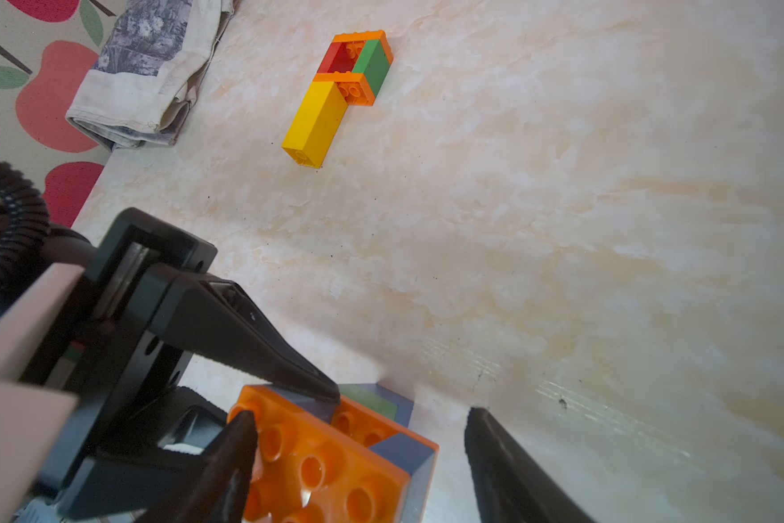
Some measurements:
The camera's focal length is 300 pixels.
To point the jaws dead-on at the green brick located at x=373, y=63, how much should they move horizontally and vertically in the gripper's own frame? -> 0.4 inches right / 4.6 inches up
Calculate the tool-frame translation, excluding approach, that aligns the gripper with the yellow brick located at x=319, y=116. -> 1.7 inches left / 2.9 inches up
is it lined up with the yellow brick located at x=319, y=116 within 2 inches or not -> No
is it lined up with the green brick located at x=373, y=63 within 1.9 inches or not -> No
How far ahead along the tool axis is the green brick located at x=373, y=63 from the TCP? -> 11.4 inches
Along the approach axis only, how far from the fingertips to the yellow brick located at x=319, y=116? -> 10.6 inches
